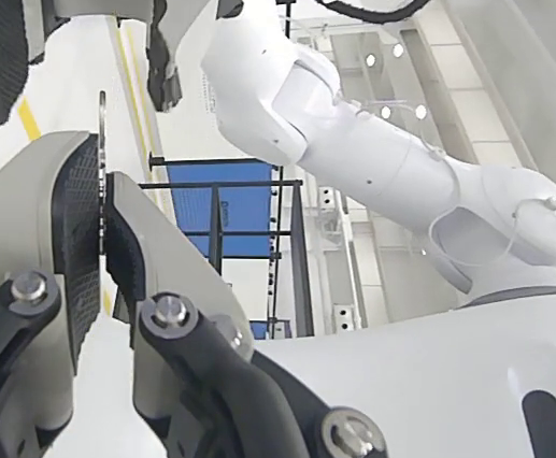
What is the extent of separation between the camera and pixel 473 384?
0.466m

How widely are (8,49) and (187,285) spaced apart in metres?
0.135

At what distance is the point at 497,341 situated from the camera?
486 millimetres

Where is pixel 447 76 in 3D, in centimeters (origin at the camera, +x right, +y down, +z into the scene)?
(166.2, -153.5, 575.6)

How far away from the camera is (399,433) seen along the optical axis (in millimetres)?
447

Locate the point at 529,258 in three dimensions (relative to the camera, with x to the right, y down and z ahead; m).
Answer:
(0.240, 0.027, 0.600)

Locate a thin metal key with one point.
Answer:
(102,117)

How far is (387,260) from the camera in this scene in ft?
17.642

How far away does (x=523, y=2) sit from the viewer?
520.7cm

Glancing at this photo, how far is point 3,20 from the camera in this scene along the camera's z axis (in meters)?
0.165

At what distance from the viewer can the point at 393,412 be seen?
1.499ft

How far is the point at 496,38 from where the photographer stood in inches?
214.96

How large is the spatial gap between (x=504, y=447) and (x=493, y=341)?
82 mm
